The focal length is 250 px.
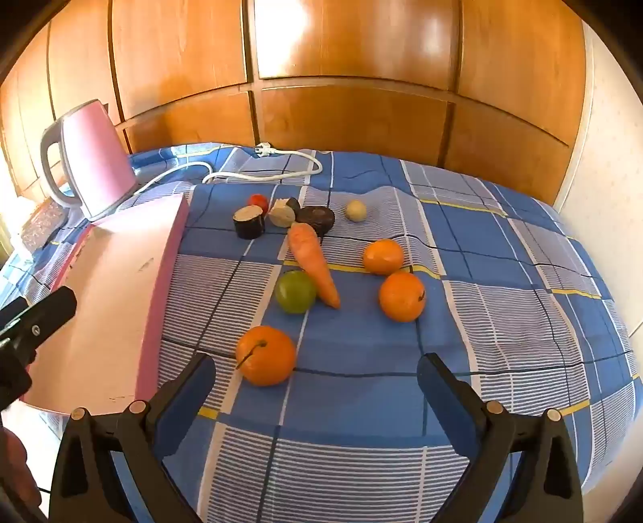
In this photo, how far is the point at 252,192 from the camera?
32.1 centimetres

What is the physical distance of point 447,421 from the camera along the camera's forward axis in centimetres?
7.2

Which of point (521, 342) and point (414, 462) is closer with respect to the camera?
point (414, 462)

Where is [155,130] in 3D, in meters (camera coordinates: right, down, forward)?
(-0.384, -0.360, 0.418)

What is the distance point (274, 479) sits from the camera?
0.359 feet

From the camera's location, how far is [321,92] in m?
0.363

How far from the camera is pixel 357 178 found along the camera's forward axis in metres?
0.354

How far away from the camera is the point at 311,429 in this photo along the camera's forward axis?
0.133 metres

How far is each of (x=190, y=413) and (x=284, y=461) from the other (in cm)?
7.7

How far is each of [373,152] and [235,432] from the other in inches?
19.64

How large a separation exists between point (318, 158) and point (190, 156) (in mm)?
292

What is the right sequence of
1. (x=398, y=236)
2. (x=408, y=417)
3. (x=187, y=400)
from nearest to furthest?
(x=187, y=400) → (x=408, y=417) → (x=398, y=236)

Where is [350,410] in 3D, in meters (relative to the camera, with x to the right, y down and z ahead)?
(0.022, 0.082, 0.141)

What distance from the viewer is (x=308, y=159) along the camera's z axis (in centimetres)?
40.0

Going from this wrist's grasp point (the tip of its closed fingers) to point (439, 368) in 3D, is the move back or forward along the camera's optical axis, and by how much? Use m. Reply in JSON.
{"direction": "back", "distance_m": 0.042}

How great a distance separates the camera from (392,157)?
1.443 feet

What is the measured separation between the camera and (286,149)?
1.496 feet

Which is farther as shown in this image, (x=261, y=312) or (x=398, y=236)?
(x=398, y=236)

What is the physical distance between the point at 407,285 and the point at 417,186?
246 mm

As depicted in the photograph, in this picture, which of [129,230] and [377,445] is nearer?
[377,445]

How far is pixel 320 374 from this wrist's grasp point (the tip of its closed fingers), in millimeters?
42

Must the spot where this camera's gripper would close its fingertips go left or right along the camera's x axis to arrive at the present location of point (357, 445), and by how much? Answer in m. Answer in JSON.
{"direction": "right", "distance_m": 0.024}

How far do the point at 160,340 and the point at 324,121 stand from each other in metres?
0.450

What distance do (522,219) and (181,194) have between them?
54.3 cm

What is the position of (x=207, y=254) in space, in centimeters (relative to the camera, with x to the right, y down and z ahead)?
(-11.8, -2.9, 25.1)

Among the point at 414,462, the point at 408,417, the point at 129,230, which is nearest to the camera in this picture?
the point at 414,462

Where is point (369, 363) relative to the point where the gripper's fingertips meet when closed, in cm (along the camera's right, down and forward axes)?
(3.6, 2.2, 3.6)
